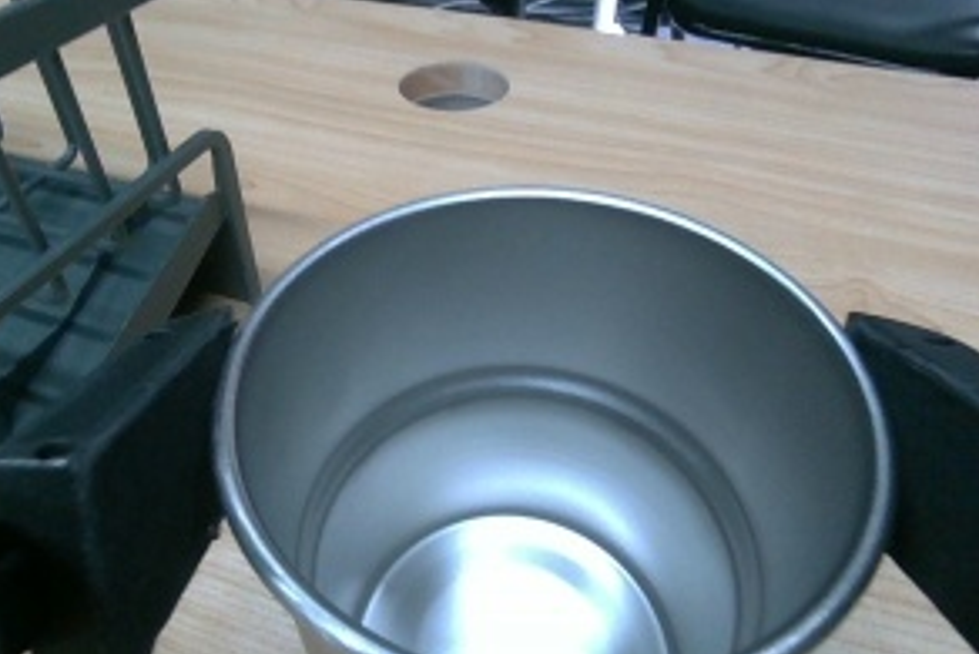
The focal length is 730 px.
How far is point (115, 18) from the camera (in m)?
0.143
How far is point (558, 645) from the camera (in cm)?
11.8
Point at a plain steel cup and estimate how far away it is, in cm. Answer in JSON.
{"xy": [554, 464], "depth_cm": 13.0}
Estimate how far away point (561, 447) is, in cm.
12.9
